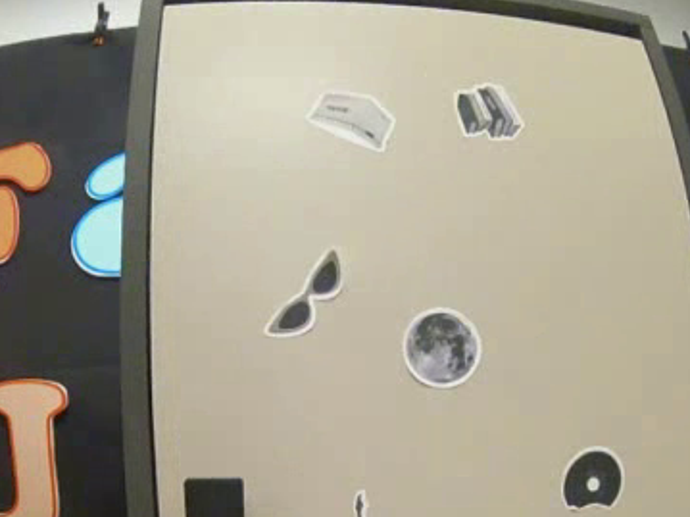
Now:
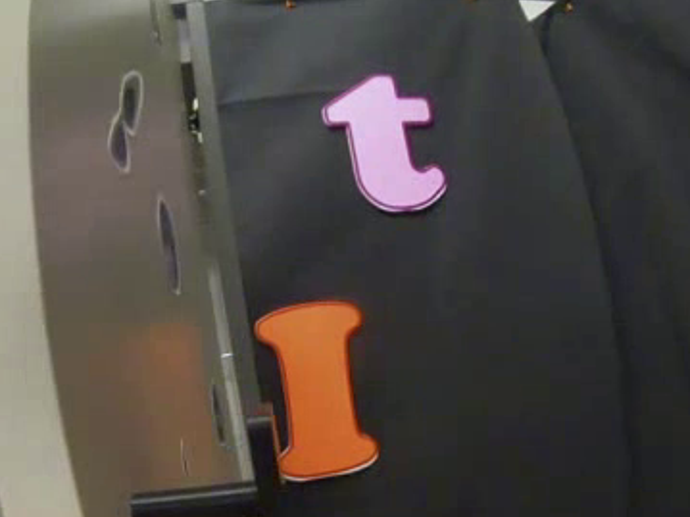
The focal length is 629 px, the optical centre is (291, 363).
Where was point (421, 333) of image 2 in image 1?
hidden
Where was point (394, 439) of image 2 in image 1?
hidden
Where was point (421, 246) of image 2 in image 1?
hidden
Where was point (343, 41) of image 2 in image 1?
hidden
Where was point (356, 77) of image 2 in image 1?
hidden
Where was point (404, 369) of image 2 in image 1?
hidden
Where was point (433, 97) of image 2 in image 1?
hidden
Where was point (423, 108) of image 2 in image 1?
hidden
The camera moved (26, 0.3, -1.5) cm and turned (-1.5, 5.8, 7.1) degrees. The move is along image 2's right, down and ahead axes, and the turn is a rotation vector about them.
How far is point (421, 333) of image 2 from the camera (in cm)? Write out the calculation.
In image 1: hidden, so can't triangulate
Depth by eye ~ 91.2 cm
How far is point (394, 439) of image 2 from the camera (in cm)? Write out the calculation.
In image 1: hidden, so can't triangulate
Depth by eye ~ 90.9 cm
